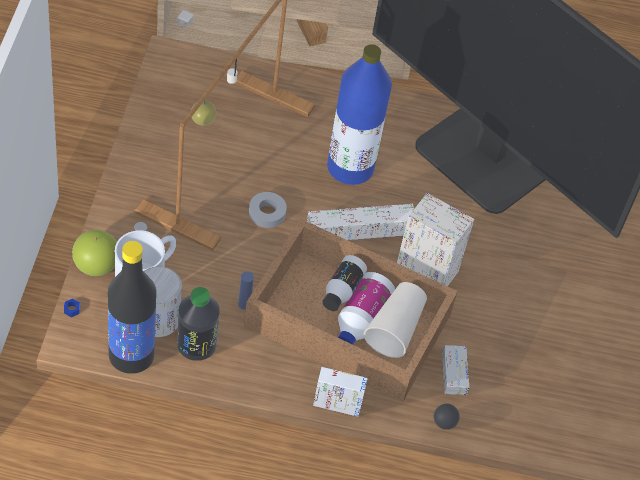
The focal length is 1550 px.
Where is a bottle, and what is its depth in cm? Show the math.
Pixel: (131, 314)
Edge pixels: (108, 307), (155, 307)
Apparent size = 155 − 108 = 47 px
Real size ≈ 7.3 cm
Depth = focal length × real size ÷ apparent size = 1550 × 7.3 ÷ 47 = 240.7 cm
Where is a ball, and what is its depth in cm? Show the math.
Pixel: (446, 416)
Edge pixels: (434, 417), (459, 417)
Apparent size = 459 − 434 = 25 px
Real size ≈ 4.1 cm
Depth = focal length × real size ÷ apparent size = 1550 × 4.1 ÷ 25 = 254.2 cm
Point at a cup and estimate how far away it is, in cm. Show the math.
Pixel: (396, 321)
Edge pixels: (379, 352), (413, 284)
Apparent size = √((413 − 379)² + (352 − 284)²) = 76 px
Real size ≈ 12.8 cm
Depth = focal length × real size ÷ apparent size = 1550 × 12.8 ÷ 76 = 261.1 cm
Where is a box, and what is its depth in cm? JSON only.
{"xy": [435, 240], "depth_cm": 262.0}
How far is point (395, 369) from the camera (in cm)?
253.4
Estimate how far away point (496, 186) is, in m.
2.87
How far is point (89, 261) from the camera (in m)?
2.62
